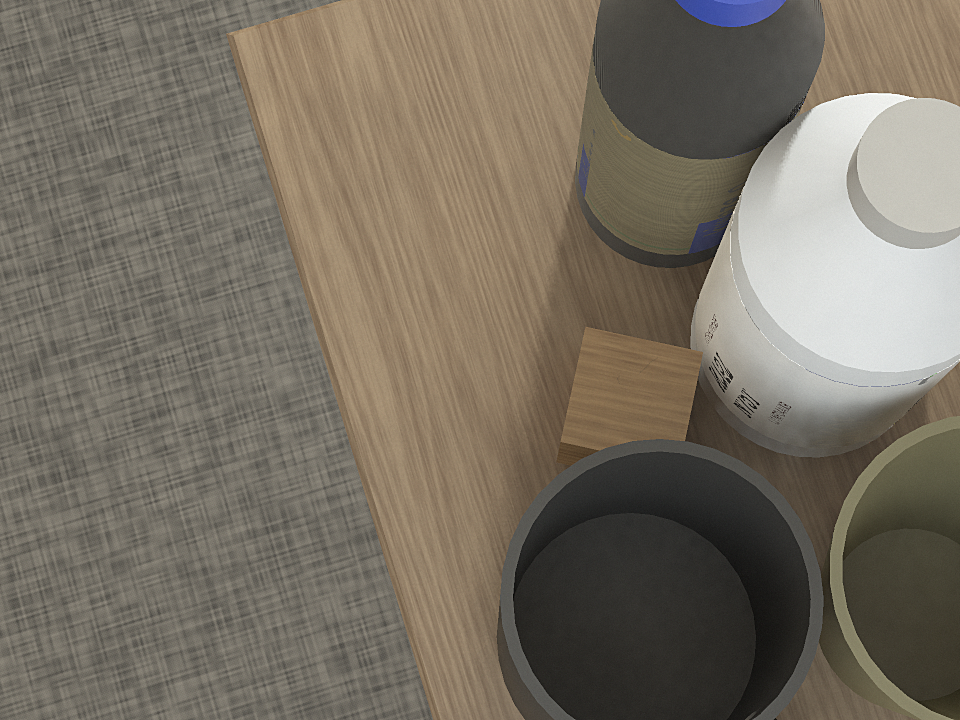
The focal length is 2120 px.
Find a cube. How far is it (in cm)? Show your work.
Pixel: (627, 393)
Edge pixels: (571, 394), (688, 419)
Size in the image = sqrt((688 - 571)^2 + (419 - 394)^2) = 120 px
True size: about 3.2 cm
Depth = focal length * true size / size in the image = 2120 * 3.2 / 120 = 56.5 cm
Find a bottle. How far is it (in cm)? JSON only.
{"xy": [837, 277], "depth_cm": 47.8}
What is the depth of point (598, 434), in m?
0.574
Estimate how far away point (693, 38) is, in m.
0.476
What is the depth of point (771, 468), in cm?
60.5
